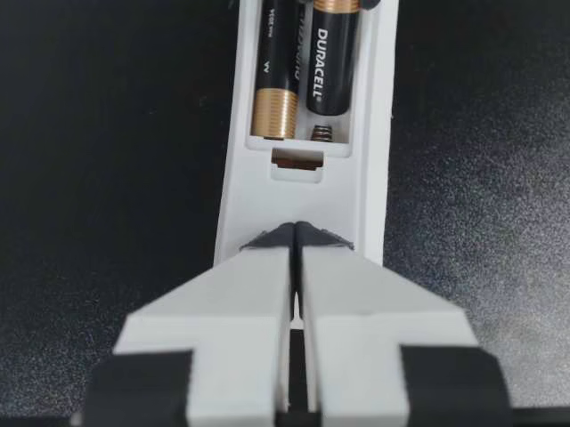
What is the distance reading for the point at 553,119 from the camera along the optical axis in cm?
20.0

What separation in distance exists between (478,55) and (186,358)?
174 mm

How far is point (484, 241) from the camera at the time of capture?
0.196 meters

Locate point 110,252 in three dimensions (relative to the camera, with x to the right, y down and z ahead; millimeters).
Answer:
(-66, 14, 194)

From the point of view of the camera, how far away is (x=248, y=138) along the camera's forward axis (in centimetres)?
17.5

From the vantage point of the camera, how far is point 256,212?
0.542 ft

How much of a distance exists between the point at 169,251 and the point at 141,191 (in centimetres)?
2.3

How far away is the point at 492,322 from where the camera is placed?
194mm

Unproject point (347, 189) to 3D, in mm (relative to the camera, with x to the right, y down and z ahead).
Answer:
(14, -6, 171)

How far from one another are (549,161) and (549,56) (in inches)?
1.49

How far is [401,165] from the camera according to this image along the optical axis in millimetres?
198

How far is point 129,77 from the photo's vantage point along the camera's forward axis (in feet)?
0.654

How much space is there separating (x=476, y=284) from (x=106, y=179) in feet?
0.435

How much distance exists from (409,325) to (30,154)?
0.567 feet

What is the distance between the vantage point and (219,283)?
0.266 feet

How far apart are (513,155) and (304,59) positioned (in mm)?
80

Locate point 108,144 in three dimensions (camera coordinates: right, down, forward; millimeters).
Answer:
(-68, -23, 197)

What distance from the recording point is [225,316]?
0.221ft
